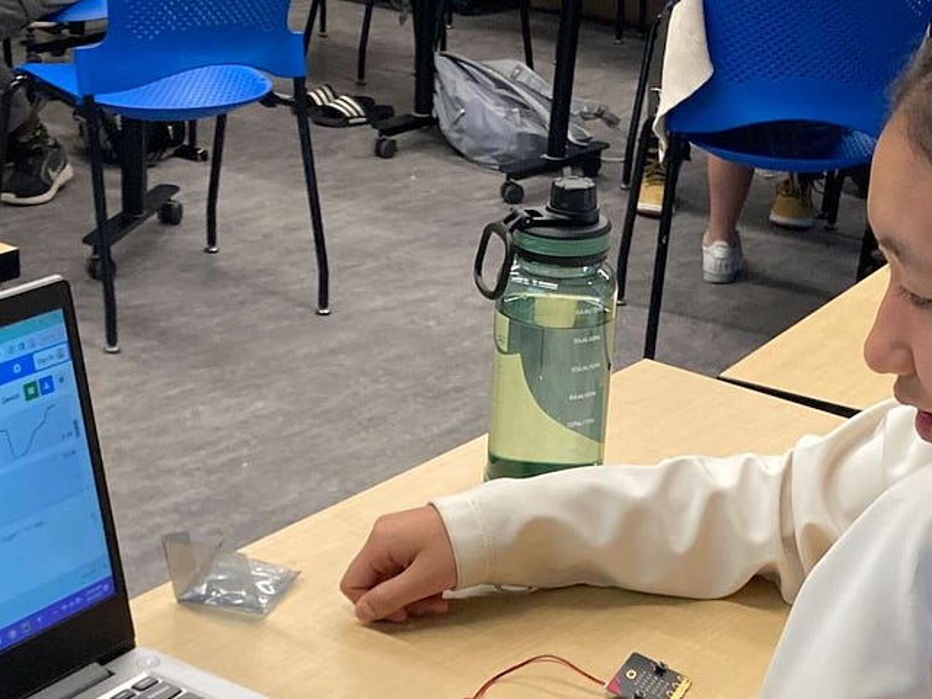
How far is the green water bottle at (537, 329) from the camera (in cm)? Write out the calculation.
Opposite edges: (554, 181), (571, 468)
Actual size ≈ 22.1 cm
Size in the image = √((571 - 554)² + (468 - 181)²) = 288 px
Focal length ≈ 1830 px
Depth = focal length · actual size / size in the image = 1830 · 22.1 / 288 = 140.4 cm
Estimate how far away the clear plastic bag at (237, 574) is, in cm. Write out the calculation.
Opposite edges: (163, 554), (298, 576)
Actual size ≈ 8.7 cm
Size in the image = √((298 - 163)² + (576 - 554)²) = 137 px
Depth = focal length · actual size / size in the image = 1830 · 8.7 / 137 = 116.2 cm
